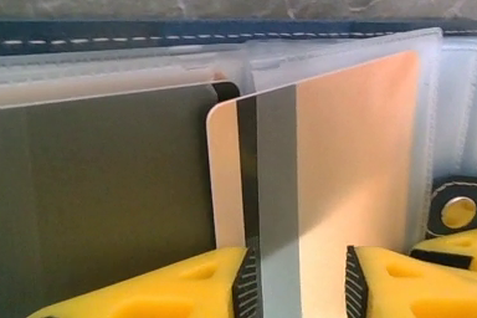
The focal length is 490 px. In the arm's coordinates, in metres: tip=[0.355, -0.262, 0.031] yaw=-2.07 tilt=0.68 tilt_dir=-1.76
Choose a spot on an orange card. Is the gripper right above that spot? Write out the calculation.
Orange card: at (355, 163)
Where the gripper would land: (281, 254)
Gap right in the picture ≈ 0.021 m
Gap up in the picture ≈ 0.014 m
Picture right, in the arm's axes = (cos(yaw), sin(yaw)) = (cos(-2.07), sin(-2.07)) = (-0.479, -0.878)
Picture up, in the arm's axes = (-sin(yaw), cos(yaw)) = (0.878, -0.479)
Move = gap right × picture right + gap up × picture up = 0.021 × (-0.479, -0.878) + 0.014 × (0.878, -0.479) = (0.002, -0.025) m
Goal = tip + move = (0.355, -0.262) + (0.002, -0.025) = (0.357, -0.287) m
Length of the move = √(0.002² + (-0.025)²) = 0.025 m
Lined up (within 0.02 m)? 0.025 ≥ 0.02, so no
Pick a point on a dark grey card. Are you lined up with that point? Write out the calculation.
Dark grey card: at (52, 213)
Where the gripper would land: (281, 254)
Gap right in the picture ≈ -0.039 m
Gap up in the picture ≈ 0.022 m
Picture right, in the arm's axes = (cos(yaw), sin(yaw)) = (cos(-2.07), sin(-2.07)) = (-0.479, -0.878)
Picture up, in the arm's axes = (-sin(yaw), cos(yaw)) = (0.878, -0.479)
Move = gap right × picture right + gap up × picture up = -0.039 × (-0.479, -0.878) + 0.022 × (0.878, -0.479) = (0.038, 0.024) m
Goal = tip + move = (0.355, -0.262) + (0.038, 0.024) = (0.393, -0.238) m
Length of the move = √(0.038² + 0.024²) = 0.045 m
Lined up (within 0.02 m)? 0.045 ≥ 0.02, so no
